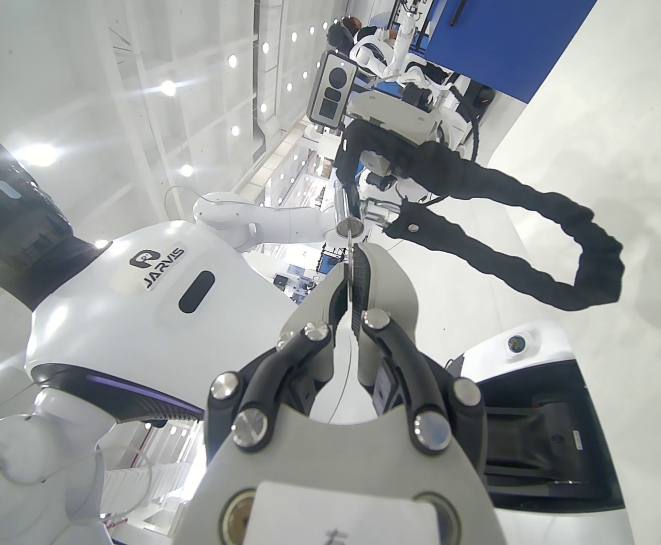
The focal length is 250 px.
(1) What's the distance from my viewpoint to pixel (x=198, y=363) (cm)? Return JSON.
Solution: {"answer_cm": 31.1}
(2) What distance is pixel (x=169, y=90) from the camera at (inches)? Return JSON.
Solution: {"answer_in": 118.0}
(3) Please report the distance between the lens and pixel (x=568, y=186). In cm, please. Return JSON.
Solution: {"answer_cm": 38.0}
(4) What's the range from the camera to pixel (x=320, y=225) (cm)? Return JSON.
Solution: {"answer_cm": 57.2}
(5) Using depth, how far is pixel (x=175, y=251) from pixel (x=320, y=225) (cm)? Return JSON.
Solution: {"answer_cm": 30.7}
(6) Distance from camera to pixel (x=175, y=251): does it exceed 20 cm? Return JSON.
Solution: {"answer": true}
